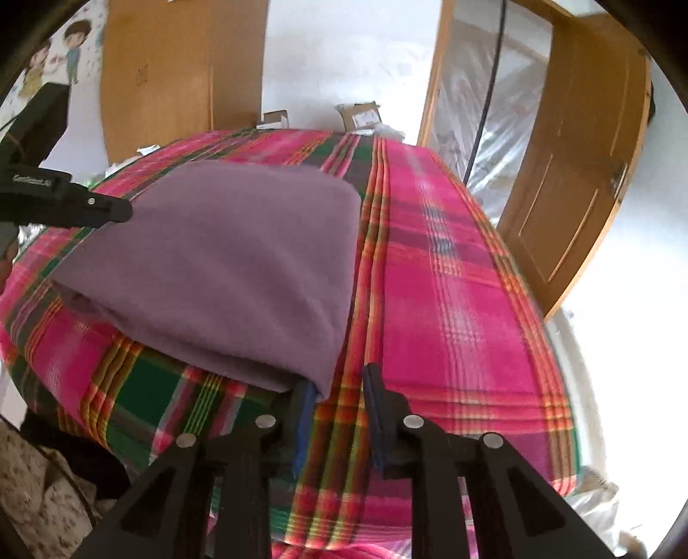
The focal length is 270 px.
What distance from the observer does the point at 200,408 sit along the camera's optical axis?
11.6 centimetres

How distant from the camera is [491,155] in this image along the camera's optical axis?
1498 millimetres

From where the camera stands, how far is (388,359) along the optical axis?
15.3 centimetres

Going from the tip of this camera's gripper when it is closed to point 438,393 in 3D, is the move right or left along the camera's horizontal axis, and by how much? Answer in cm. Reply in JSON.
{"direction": "right", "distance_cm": 5.5}

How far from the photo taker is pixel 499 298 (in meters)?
0.204

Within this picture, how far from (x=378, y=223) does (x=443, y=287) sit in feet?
0.333

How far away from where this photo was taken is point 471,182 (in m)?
1.686

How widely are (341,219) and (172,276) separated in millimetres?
129

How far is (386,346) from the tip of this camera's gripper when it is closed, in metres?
0.041

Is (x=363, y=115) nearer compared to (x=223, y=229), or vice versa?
(x=223, y=229)

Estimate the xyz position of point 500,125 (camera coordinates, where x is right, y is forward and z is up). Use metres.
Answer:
(1.123, 1.306, 1.243)

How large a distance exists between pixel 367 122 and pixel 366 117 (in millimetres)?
33

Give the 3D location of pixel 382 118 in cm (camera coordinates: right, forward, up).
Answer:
(23.6, 123.6, 104.9)

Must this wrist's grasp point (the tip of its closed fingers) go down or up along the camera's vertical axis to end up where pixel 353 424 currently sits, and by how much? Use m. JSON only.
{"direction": "down", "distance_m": 0.025}

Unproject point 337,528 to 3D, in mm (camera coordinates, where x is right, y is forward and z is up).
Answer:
(-2, 85, -101)

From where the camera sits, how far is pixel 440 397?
0.137 meters

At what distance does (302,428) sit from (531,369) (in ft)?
0.556

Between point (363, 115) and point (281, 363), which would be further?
point (363, 115)

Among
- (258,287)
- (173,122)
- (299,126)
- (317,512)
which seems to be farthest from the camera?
(299,126)

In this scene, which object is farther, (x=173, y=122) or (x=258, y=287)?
(x=173, y=122)

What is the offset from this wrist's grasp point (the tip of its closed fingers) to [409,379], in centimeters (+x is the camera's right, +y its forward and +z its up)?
(3.7, 1.4, -0.8)

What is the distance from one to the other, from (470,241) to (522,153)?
6.425 feet

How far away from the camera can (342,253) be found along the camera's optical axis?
0.570 feet

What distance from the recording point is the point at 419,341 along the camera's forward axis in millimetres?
164

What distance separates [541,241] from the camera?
119.3cm

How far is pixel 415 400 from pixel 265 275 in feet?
0.353

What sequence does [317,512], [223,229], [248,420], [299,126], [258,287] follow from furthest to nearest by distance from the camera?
[299,126] > [223,229] > [258,287] > [248,420] > [317,512]
